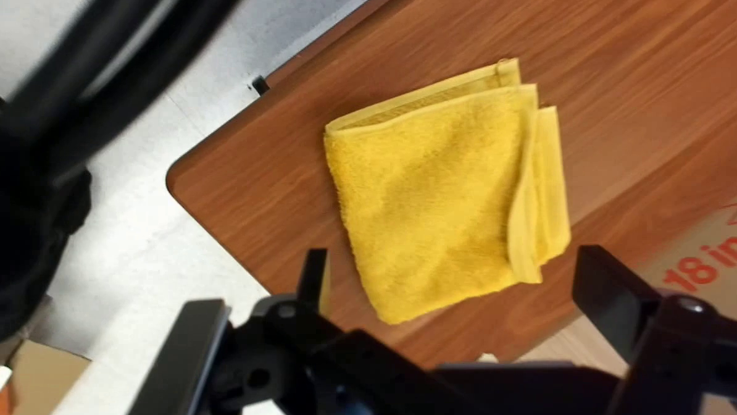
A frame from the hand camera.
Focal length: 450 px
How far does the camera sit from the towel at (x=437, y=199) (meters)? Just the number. 0.342
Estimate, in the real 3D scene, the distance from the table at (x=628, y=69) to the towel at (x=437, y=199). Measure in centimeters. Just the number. 18.2
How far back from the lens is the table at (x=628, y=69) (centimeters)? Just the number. 35.1
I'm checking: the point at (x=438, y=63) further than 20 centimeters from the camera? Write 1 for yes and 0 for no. 1
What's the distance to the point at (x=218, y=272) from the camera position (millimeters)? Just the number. 1174
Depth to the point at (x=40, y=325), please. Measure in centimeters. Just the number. 111.7
